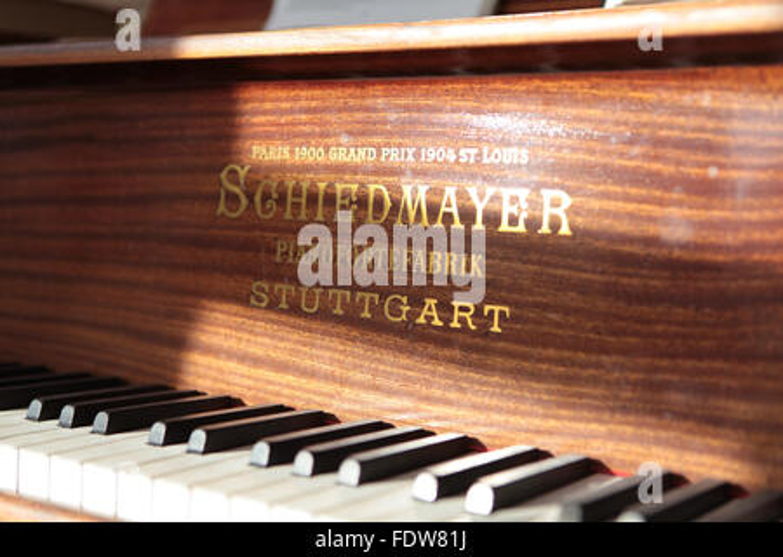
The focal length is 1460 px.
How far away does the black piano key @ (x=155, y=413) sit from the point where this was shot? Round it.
approx. 60 centimeters

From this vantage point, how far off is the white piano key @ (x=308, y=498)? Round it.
approx. 50 centimeters

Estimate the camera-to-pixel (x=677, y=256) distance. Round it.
approx. 53 centimeters

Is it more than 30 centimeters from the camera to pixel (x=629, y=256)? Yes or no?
yes

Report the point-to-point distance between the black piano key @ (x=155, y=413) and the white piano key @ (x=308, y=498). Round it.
approx. 12 centimeters

